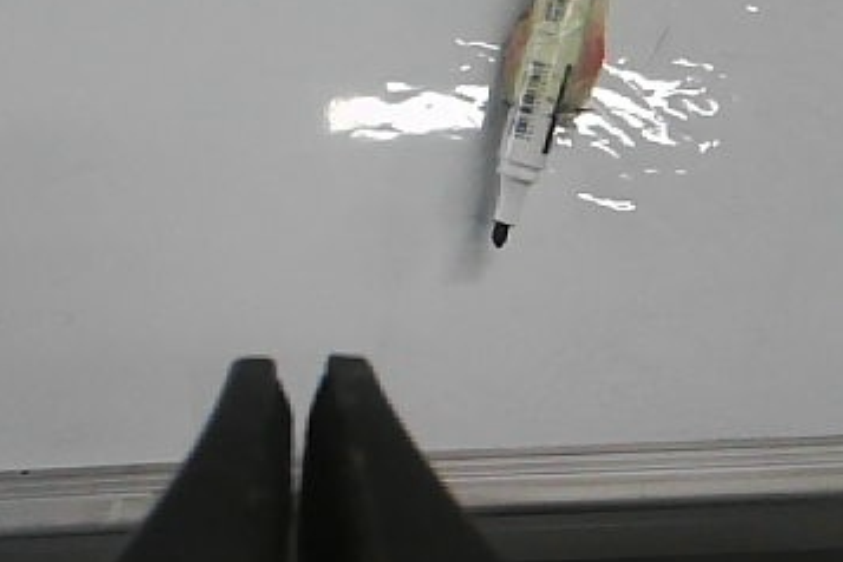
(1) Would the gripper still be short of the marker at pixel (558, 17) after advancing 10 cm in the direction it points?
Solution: Yes.
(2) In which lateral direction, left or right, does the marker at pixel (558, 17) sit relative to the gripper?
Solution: The answer is right.
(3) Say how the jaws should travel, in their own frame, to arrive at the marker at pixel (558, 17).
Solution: It's 7.9 cm to the right, 2.2 cm down and 23.0 cm forward.
